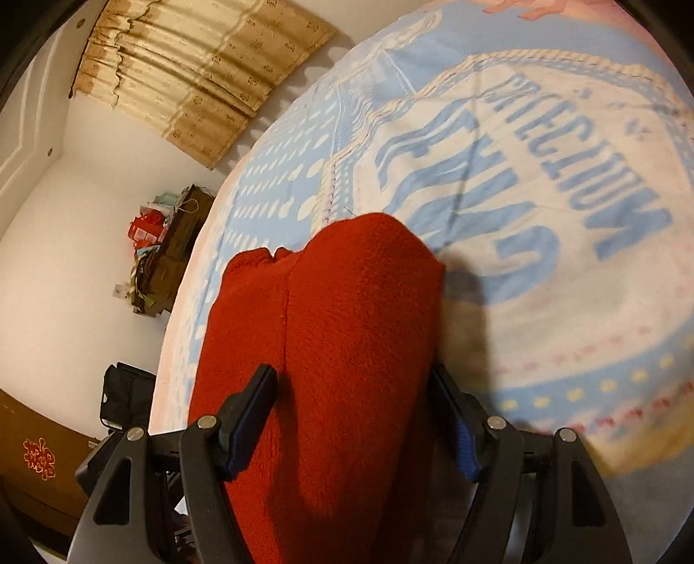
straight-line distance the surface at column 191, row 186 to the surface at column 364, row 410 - 265cm
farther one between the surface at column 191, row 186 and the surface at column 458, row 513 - The surface at column 191, row 186
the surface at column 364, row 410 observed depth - 8cm
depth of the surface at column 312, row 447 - 8cm
